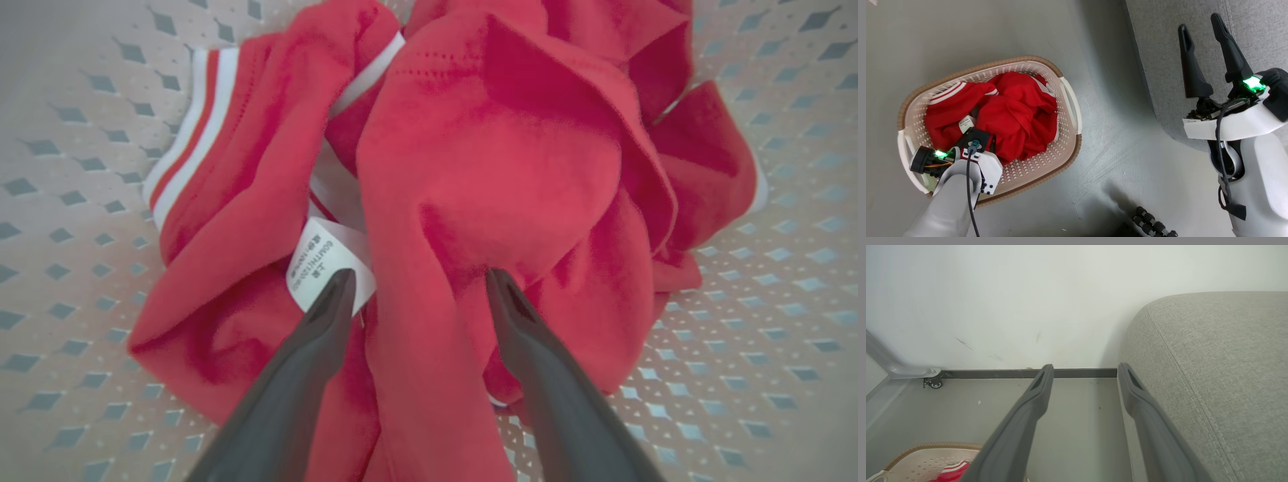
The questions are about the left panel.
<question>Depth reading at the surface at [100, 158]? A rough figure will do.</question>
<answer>That's 117 mm.</answer>
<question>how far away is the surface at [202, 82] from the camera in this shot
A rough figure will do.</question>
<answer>128 mm from the camera.</answer>
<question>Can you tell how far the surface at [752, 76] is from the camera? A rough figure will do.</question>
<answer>113 mm, roughly.</answer>
